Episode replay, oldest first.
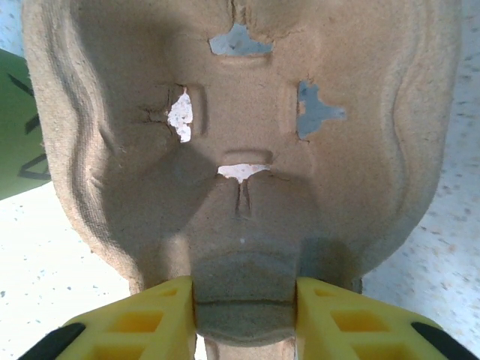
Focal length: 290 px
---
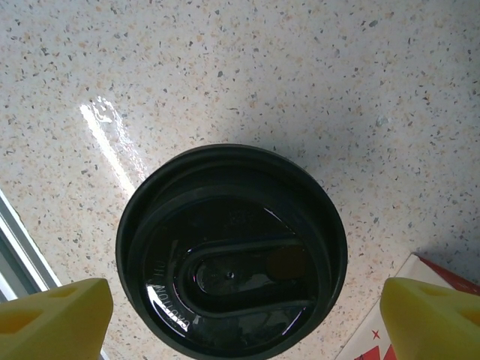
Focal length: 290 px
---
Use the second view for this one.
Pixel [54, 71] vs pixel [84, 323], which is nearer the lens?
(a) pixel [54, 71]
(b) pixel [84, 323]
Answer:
(b) pixel [84, 323]
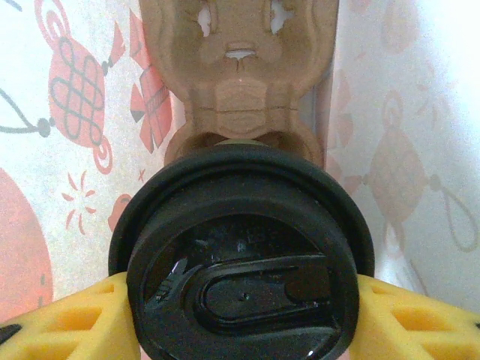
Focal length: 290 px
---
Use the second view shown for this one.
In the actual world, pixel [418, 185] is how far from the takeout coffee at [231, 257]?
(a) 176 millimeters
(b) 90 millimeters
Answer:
(a) 176 millimeters
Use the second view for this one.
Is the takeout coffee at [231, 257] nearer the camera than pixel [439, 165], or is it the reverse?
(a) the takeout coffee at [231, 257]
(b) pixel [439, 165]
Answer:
(a) the takeout coffee at [231, 257]
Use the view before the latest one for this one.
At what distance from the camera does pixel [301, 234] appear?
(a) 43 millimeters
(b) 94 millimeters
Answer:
(b) 94 millimeters
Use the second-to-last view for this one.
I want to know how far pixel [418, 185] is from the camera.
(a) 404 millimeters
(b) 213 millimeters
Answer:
(b) 213 millimeters
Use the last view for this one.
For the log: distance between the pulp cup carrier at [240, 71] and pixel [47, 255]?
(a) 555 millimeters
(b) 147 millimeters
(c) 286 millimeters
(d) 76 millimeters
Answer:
(b) 147 millimeters
